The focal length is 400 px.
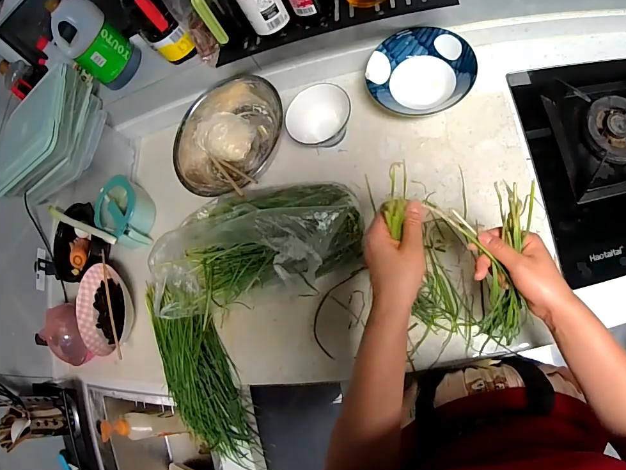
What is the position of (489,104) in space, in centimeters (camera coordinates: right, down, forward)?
(32.7, -24.7, 66.2)

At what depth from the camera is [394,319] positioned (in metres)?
0.39

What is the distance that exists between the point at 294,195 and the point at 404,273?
1.072 feet

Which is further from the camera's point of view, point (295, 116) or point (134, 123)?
point (134, 123)

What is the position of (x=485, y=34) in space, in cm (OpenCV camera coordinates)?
(32.9, -40.3, 65.9)

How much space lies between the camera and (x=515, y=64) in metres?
0.65

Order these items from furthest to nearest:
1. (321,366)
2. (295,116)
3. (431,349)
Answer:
(295,116) > (321,366) > (431,349)

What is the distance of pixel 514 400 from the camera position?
15.95 inches

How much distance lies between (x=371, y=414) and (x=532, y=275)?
219 mm

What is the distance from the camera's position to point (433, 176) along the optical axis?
2.201 ft

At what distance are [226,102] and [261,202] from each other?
34.5cm

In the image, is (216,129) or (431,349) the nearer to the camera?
(431,349)

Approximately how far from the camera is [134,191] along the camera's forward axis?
0.83 m

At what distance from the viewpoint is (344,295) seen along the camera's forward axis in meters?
0.68

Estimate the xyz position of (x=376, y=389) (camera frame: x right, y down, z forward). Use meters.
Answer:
(0.057, 0.160, 0.383)

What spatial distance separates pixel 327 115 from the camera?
727mm

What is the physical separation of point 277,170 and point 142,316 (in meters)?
0.47

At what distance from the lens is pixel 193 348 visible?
71.3 cm

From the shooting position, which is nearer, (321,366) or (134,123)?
(321,366)

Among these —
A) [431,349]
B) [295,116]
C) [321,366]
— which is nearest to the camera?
[431,349]

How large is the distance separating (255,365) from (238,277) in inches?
6.79

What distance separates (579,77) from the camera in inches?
23.62

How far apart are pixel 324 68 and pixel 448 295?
514mm
